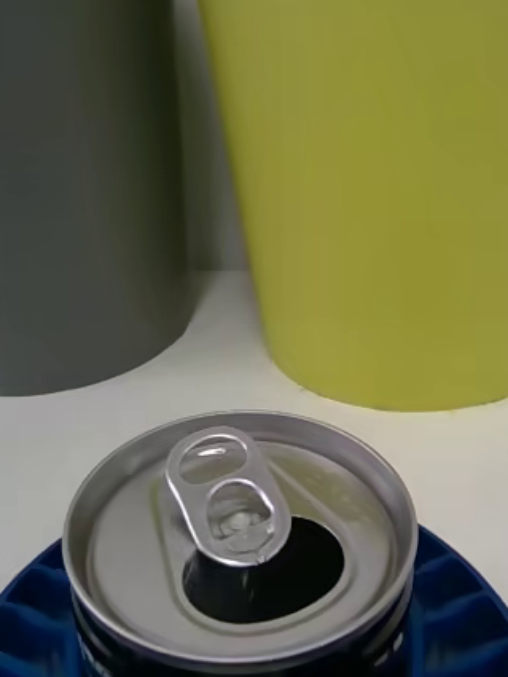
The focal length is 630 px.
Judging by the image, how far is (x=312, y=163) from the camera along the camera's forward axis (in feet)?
0.796

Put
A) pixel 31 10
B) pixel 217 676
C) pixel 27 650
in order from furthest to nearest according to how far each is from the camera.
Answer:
pixel 31 10 > pixel 27 650 > pixel 217 676

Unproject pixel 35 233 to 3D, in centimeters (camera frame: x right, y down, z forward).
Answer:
(-10.2, -4.9, 29.0)

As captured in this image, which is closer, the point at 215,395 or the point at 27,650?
the point at 27,650

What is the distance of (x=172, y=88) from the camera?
0.321 m

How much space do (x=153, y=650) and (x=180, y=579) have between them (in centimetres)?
1.2

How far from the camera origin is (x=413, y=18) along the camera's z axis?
0.658ft

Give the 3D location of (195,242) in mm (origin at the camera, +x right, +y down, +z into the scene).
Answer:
(-43, -70, 458)

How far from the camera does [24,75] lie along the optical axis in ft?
0.829

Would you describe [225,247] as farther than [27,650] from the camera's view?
Yes

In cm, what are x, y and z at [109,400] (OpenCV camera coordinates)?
(-7.5, 3.2, 32.5)

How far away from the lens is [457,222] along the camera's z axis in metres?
0.243

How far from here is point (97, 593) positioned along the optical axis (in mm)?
91

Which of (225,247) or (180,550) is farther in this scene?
(225,247)

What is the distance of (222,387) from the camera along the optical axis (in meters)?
0.327

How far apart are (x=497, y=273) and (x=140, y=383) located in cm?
18.6

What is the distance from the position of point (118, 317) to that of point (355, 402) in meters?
0.130

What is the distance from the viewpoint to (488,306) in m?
0.267

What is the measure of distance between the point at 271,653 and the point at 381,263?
195 millimetres

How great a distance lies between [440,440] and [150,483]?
0.628ft

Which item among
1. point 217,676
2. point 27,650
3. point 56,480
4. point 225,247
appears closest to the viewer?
point 217,676

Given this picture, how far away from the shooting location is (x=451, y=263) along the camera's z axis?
253mm

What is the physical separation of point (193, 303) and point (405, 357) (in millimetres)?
170
